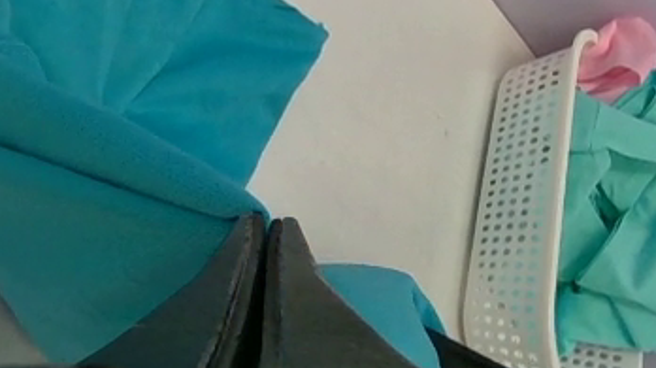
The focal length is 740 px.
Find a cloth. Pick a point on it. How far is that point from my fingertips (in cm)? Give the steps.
Where the fingertips would meet: pixel (272, 230), depth ≈ 14.9 cm
Cloth: pixel (623, 59), depth ≈ 68.4 cm
Ahead = object depth - fingertip depth = 68.4 - 14.9 = 53.5 cm
Right of the fingertips ≈ 30.6 cm
Down from the fingertips ≈ -9.6 cm
Straight-line distance = √(ahead² + right² + down²) = √(53.5² + 30.6² + (-9.6)²) = 62.4 cm
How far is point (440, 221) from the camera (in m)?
0.601
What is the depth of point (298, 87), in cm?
47.4
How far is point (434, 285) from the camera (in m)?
0.585
